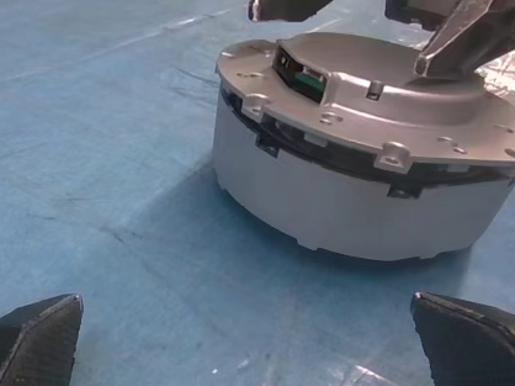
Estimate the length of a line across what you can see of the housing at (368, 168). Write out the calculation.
Real span: about 6.2 cm
Edge pixels: (353, 256), (391, 44)
Apparent span = sqrt((391 - 353)^2 + (256 - 44)^2) = 215 px
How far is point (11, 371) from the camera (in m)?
0.07
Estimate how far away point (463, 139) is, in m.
0.12
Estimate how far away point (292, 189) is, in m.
0.13
